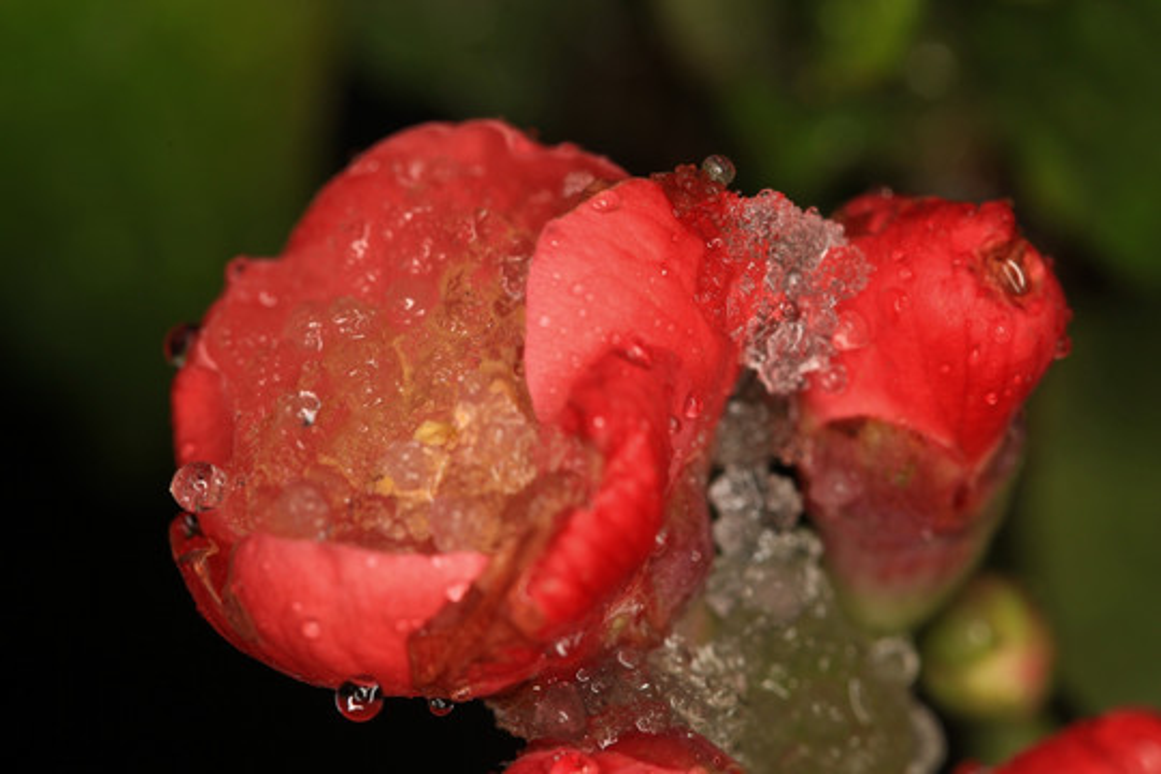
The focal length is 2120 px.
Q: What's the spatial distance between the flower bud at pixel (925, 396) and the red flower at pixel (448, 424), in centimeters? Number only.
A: 2.3
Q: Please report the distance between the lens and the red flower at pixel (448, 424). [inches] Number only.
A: 3.7
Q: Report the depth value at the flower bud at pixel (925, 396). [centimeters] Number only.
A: 9.9
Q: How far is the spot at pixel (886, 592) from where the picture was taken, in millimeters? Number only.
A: 111
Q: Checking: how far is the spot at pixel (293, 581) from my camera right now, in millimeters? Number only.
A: 87
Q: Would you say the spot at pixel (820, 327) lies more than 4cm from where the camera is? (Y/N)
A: Y
